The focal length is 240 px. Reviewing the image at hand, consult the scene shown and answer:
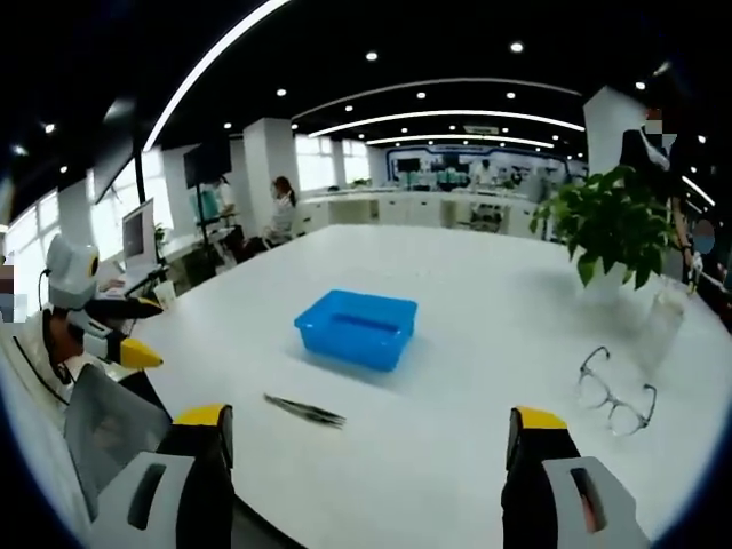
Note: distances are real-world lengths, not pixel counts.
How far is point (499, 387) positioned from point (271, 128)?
190.34 inches

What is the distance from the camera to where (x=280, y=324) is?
0.456 metres

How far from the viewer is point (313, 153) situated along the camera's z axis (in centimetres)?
515.9

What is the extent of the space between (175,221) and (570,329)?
198.32 inches

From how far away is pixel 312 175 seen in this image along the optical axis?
5.321 meters

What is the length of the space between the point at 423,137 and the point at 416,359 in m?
6.491

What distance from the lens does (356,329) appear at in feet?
1.358

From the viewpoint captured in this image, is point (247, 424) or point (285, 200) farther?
point (285, 200)

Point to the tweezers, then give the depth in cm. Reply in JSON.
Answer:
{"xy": [305, 410], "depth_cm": 27.2}

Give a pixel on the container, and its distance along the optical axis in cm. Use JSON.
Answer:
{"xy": [356, 327], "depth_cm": 42.2}

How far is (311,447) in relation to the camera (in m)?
0.224

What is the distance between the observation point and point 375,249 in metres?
0.827

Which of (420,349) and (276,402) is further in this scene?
(420,349)

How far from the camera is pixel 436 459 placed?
0.200 meters

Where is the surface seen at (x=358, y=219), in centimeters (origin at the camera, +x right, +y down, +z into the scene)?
(-15.8, -125.0, 384.4)

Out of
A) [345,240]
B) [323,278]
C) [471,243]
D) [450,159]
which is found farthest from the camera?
[450,159]

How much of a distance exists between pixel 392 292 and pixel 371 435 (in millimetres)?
343

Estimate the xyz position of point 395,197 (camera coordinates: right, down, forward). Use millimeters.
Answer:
(324, -1173, 2726)

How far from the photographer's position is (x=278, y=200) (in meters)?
2.064
